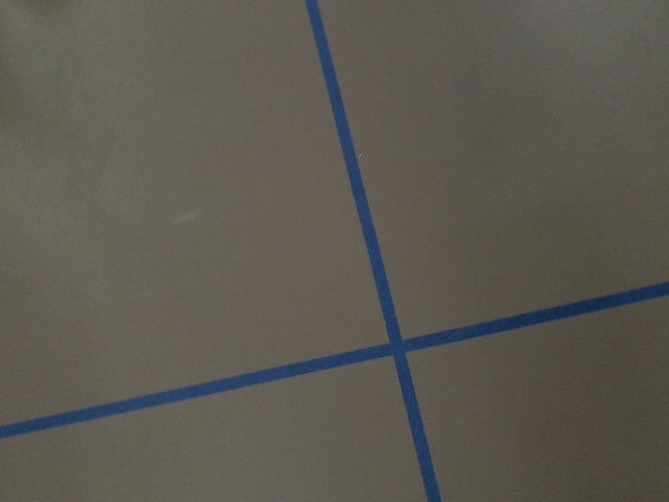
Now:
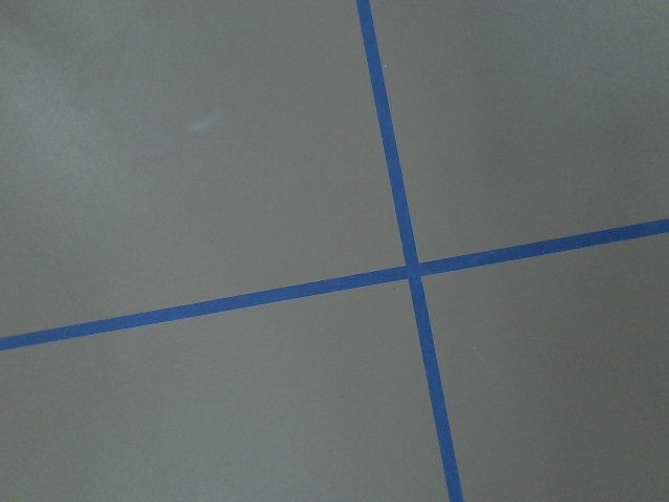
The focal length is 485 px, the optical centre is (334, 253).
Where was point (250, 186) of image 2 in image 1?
[237, 272]
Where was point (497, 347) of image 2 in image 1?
[482, 419]
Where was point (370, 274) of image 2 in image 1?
[356, 352]
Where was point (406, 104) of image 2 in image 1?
[381, 187]
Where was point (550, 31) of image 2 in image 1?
[514, 113]
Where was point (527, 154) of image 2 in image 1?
[499, 230]
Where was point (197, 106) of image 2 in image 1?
[182, 197]
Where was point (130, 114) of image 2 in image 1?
[118, 207]
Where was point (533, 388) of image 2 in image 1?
[519, 457]
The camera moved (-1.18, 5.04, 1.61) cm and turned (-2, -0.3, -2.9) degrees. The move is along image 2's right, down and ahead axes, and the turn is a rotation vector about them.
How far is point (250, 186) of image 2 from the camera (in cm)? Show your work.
Same point in image 1: (237, 272)
Lens distortion: small
Without the rotation = (237, 272) rotated by (2, 0.3, 2.9) degrees = (239, 250)
Shift in y = 250 - 186 = 64 px
Pixels from centre = 250 - 253 = -3 px
Depth = (focal length · move down - pixels from centre · move ahead) / shift = (485 · 5.04 - (-3) · 1.61) / 64 = (2444.4 - (-4.83)) / 64 = 2449.23 / 64 = 38.3 cm
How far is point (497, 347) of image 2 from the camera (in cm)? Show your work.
Same point in image 1: (482, 419)
Lens distortion: small
Without the rotation = (482, 419) rotated by (2, 0.3, 2.9) degrees = (475, 408)
Shift in y = 408 - 347 = 61 px
Pixels from centre = 408 - 253 = 155 px
Depth = (focal length · move down - pixels from centre · move ahead) / shift = (485 · 5.04 - 155 · 1.61) / 61 = (2444.4 - 249.55) / 61 = 2194.85 / 61 = 36.0 cm
